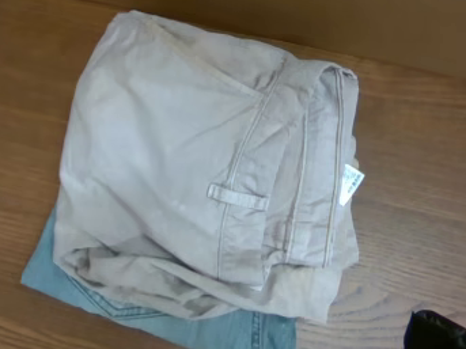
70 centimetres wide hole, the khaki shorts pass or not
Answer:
yes
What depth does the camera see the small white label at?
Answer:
42.0 centimetres
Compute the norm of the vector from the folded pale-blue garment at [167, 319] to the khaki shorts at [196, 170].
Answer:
13.7 centimetres
